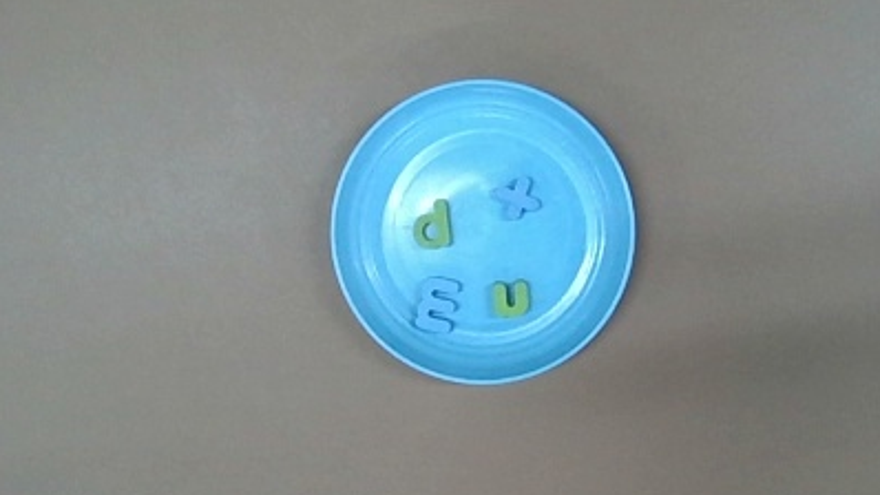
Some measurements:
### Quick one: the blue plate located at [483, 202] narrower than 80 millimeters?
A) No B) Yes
A)

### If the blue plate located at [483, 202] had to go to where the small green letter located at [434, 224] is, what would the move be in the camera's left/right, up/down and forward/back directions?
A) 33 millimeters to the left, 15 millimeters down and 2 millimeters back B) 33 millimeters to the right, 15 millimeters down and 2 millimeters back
A)

